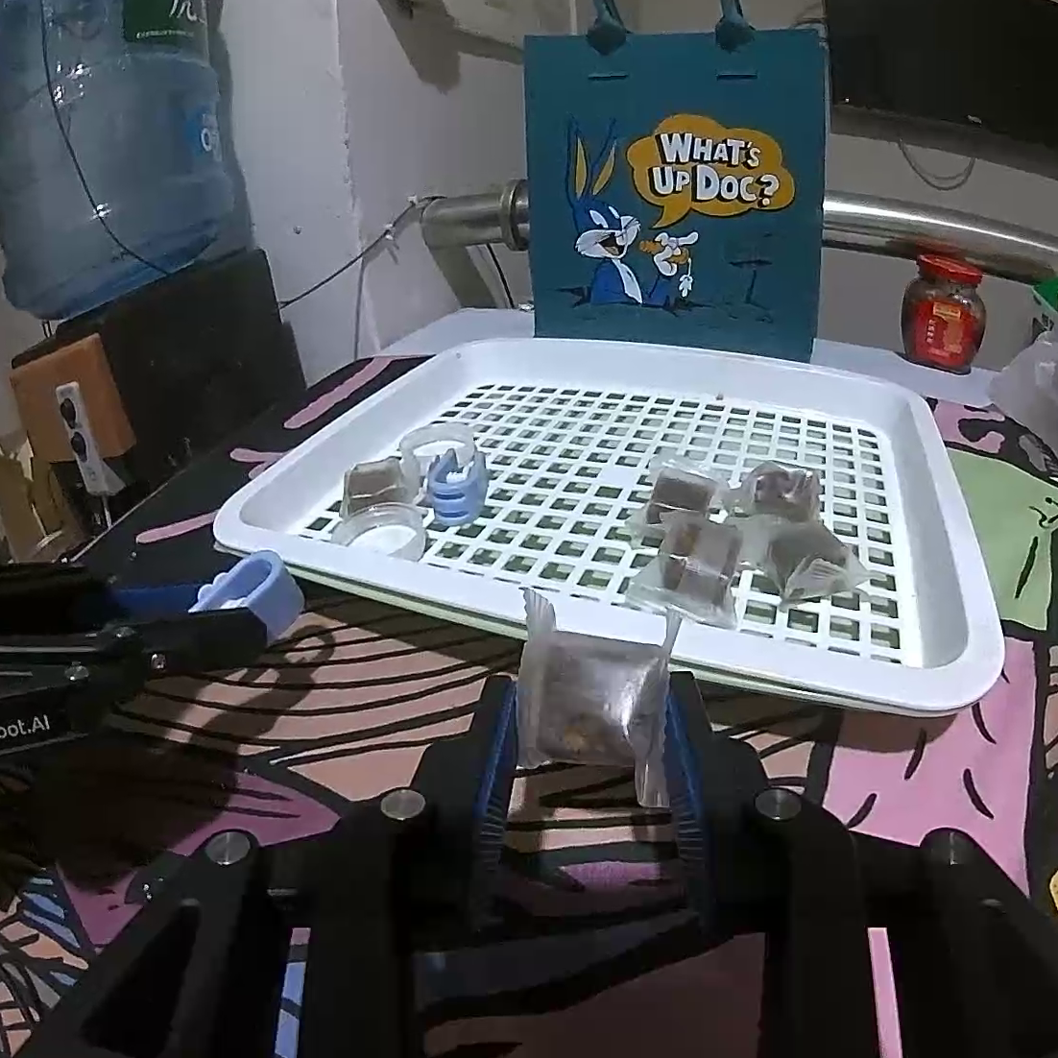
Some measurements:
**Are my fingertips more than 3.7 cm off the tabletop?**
yes

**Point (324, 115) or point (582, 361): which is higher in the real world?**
point (324, 115)

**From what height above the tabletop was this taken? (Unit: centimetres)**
15.7

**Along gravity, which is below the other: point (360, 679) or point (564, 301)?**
point (360, 679)

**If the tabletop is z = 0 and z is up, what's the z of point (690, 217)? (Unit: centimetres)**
11.0

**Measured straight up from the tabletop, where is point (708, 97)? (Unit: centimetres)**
22.1

